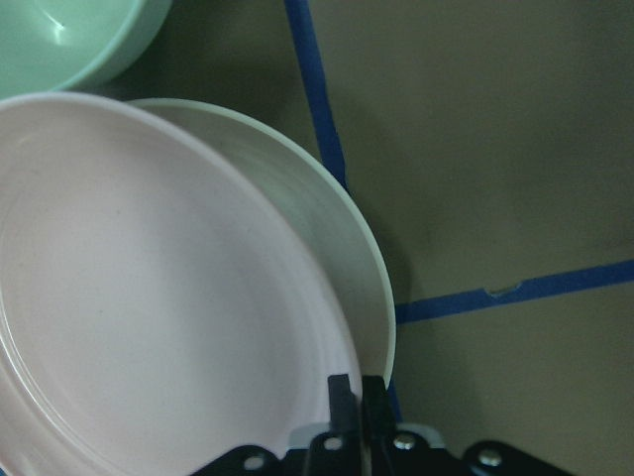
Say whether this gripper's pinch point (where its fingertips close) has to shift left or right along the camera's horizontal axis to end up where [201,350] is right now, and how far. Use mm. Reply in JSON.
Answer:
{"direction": "left", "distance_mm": 61}

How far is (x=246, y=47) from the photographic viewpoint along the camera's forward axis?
0.20 meters

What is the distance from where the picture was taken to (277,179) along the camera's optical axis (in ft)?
0.63

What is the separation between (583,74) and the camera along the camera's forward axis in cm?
19.0

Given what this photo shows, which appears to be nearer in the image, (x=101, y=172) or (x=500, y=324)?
(x=101, y=172)

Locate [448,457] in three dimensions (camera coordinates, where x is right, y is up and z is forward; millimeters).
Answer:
(31, -52, 110)

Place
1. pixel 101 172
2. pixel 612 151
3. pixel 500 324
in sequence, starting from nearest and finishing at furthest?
pixel 101 172 < pixel 612 151 < pixel 500 324

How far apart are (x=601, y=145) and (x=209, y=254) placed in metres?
0.17

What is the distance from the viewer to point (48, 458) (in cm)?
21.3

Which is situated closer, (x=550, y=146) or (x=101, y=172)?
(x=101, y=172)

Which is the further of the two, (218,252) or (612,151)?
(612,151)

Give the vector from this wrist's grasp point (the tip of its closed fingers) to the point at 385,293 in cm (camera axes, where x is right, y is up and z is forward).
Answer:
(1.5, 3.5, 3.1)

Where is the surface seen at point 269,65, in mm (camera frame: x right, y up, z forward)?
(-22, 78, 205)

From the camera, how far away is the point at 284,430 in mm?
186

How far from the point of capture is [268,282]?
169mm

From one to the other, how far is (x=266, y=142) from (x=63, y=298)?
110 millimetres

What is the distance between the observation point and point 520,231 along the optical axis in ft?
0.67

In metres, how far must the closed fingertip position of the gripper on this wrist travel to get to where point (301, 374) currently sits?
0.03

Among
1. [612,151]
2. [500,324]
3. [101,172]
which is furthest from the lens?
[500,324]

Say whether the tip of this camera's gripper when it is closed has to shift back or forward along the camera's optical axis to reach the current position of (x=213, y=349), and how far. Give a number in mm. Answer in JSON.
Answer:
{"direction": "forward", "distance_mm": 27}

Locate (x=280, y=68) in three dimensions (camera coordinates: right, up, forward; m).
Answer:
(-0.017, 0.076, 0.205)

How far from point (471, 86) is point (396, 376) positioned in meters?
0.14

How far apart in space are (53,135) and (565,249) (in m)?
0.21

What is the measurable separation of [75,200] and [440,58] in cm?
16.1

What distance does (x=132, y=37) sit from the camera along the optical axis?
0.557 ft

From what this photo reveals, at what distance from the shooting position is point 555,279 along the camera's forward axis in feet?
0.68

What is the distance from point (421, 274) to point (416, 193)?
1.48 inches
